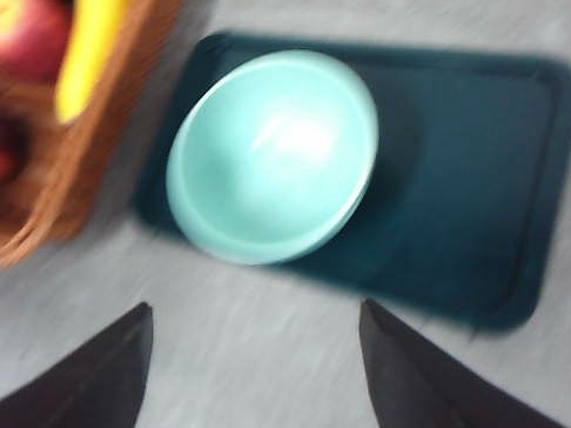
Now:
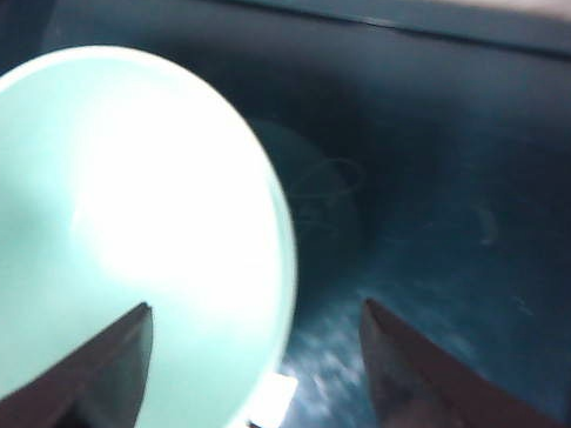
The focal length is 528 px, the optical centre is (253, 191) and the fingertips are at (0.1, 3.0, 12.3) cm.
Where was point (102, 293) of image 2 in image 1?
[263, 187]
